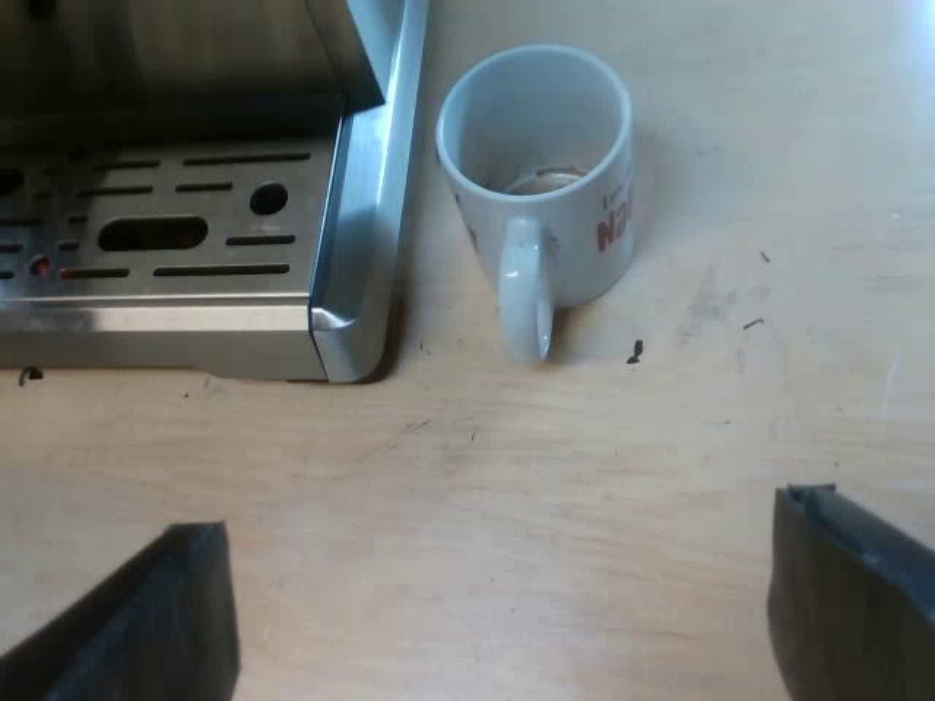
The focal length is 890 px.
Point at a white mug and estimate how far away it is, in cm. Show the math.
Pixel: (533, 138)
Edges: (506, 51), (595, 295)
Apparent size = √((595 - 506)² + (295 - 51)²) = 260 px
True size ≈ 11.9 cm
Distance from the camera = focal length × true size / apparent size = 890 × 11.9 / 260 = 40.7 cm
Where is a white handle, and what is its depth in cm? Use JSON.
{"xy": [523, 276], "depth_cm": 35.9}
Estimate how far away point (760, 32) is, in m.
0.493
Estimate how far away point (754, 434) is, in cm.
39.8
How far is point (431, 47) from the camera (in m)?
0.528
